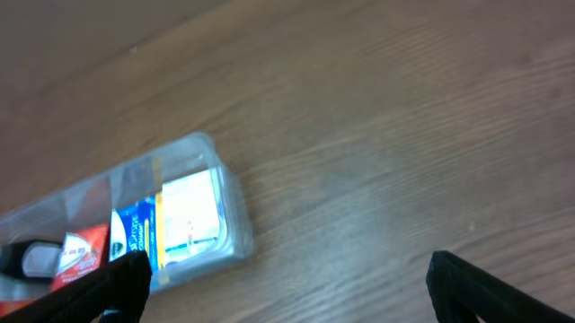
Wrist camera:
[request] Determine the axial distance between the fingertips and the container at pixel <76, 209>. Use a full sentence.
[reply] The fingertips would draw even with the container after a forward move of 23.6 centimeters.
[request] Say whether the red box at pixel <84, 251> is less than 20 centimeters from the pincer tips.
[reply] No
[request] On which side, left or right, of the fingers is the container? Use a full sentence.
[reply] Horizontally, the container is offset from the gripper to the left.
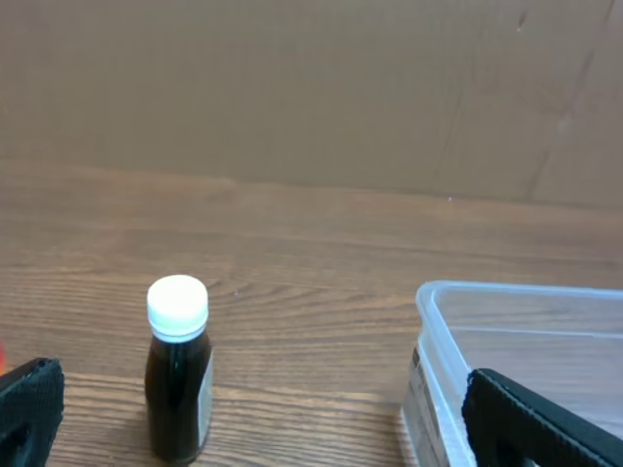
[request] Determine the axial distance between the fingertips and the dark bottle. Use a full sentence.
[reply] The fingertips would draw even with the dark bottle after a forward move of 8.5 centimeters.
[request] Say whether the container at pixel <579, 341> is less than 40 centimeters from the pincer tips.
[reply] Yes
[request] On which side, left or right, of the fingers is the dark bottle? Use a full sentence.
[reply] Horizontally, the dark bottle is offset from the gripper to the left.
